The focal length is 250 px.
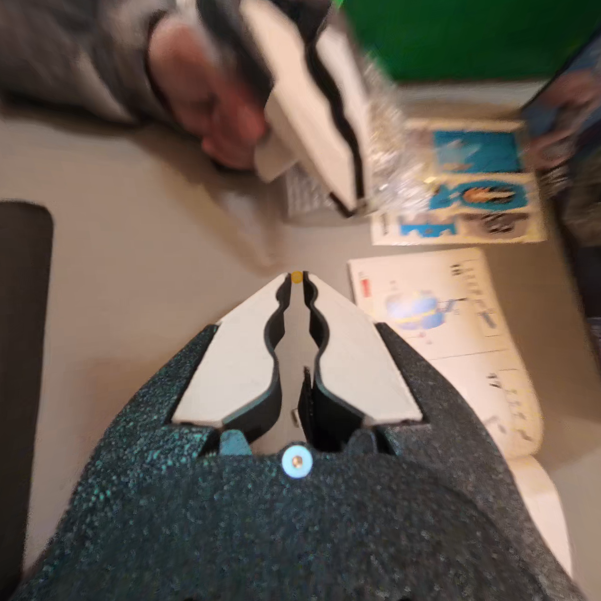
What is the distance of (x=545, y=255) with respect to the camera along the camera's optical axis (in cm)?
24.3

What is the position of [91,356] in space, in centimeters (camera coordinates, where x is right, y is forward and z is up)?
(-16.5, 19.9, -4.4)

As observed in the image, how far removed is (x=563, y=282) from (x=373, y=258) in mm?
185

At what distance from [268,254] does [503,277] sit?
22.1 cm

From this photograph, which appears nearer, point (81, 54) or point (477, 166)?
point (81, 54)

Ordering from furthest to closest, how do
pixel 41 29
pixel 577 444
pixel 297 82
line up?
pixel 577 444
pixel 41 29
pixel 297 82

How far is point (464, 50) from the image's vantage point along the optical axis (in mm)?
235

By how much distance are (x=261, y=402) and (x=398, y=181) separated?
0.694 ft

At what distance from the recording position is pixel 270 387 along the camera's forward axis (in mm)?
71

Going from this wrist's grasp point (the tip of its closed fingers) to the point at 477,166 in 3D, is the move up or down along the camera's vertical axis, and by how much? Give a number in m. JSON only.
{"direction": "up", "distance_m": 0.120}

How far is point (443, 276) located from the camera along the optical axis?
0.755 feet

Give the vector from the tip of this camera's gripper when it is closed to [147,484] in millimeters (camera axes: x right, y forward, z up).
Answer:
(-28, -104, -50)

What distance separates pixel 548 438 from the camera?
0.706ft

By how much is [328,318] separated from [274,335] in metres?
0.023

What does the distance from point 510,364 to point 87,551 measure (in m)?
0.268

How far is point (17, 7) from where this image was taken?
0.548 ft

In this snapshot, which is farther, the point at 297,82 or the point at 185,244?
the point at 185,244

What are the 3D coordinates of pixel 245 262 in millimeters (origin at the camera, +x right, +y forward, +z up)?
(-48, 222, 33)

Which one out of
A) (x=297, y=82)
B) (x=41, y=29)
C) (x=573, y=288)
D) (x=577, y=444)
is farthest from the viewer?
(x=573, y=288)

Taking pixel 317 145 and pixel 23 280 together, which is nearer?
pixel 317 145

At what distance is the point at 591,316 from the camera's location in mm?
228

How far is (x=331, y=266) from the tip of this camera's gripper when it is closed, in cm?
8.2

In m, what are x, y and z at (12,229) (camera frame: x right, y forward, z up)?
(-0.219, 0.192, 0.054)

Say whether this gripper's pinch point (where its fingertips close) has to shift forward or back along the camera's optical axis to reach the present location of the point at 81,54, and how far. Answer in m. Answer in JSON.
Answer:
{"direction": "forward", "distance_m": 0.032}

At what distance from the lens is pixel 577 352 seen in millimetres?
230

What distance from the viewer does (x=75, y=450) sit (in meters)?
0.187

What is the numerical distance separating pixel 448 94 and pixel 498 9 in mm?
65
